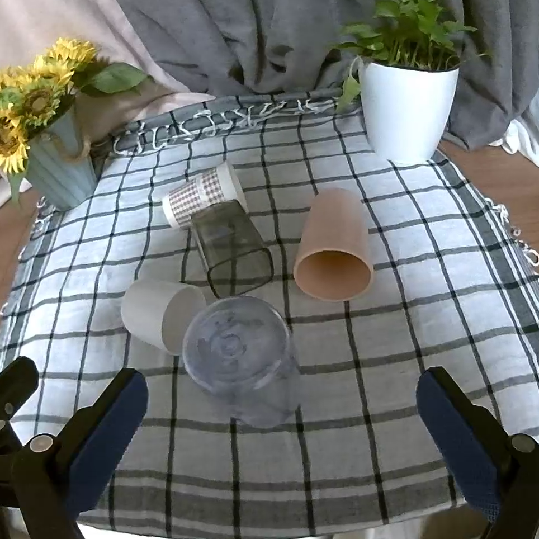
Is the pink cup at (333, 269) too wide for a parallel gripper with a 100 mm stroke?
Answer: No
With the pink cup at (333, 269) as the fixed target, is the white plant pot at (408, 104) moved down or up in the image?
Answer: Down
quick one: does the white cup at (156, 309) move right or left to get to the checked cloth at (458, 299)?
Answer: Right
